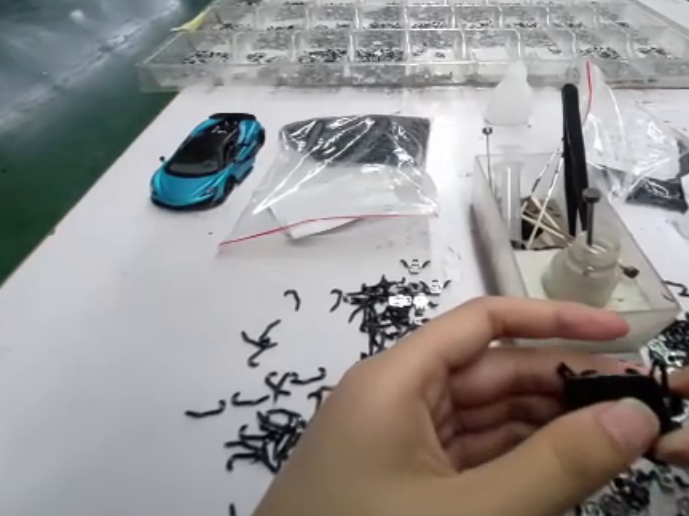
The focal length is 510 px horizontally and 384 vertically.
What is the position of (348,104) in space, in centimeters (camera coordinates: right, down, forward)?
(0.1, -16.5, 40.1)

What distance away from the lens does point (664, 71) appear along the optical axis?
0.385 metres

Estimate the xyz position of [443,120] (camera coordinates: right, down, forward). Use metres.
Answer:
(0.077, -0.140, 0.375)

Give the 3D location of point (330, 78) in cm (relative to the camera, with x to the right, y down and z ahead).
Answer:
(-1.6, -20.2, 41.3)

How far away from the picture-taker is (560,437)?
0.432 feet

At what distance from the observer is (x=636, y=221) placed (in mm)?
283

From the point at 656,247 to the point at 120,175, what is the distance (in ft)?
1.101

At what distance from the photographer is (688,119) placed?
0.357 m

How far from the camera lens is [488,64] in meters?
0.394

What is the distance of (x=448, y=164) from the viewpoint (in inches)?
13.28

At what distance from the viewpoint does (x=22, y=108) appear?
189.3cm

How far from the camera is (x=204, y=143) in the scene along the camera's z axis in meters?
0.336

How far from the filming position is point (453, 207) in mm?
308
